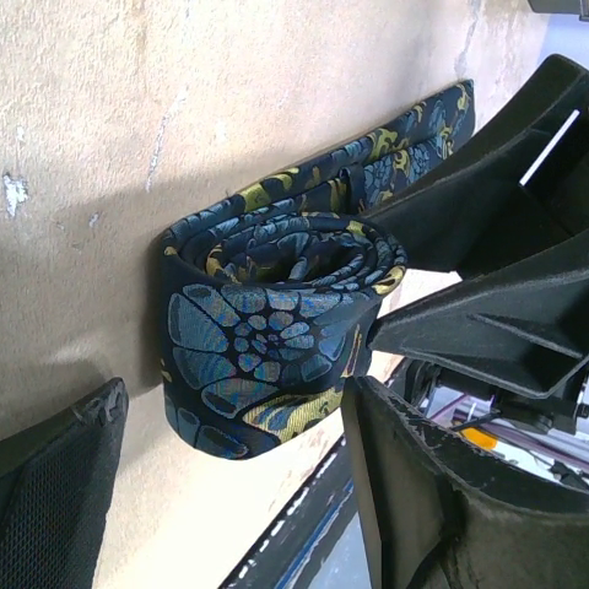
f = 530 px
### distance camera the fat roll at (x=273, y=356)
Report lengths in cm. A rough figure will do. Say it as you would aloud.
fourteen centimetres

